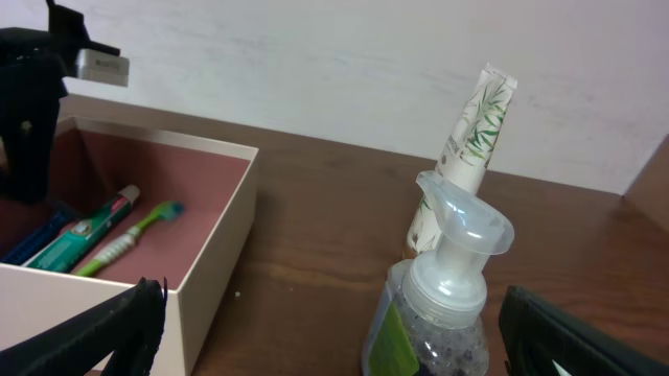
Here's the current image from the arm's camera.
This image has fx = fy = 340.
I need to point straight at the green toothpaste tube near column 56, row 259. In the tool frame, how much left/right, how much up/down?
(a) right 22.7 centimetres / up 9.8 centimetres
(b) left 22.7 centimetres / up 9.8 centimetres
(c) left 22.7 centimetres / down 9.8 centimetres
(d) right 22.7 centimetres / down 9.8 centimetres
(c) left 22.7 centimetres / down 9.8 centimetres

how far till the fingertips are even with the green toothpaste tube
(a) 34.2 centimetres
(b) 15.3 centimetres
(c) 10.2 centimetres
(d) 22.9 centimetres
(b) 15.3 centimetres

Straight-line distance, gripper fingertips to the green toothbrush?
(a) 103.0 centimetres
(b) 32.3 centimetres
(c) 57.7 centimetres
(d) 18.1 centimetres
(b) 32.3 centimetres

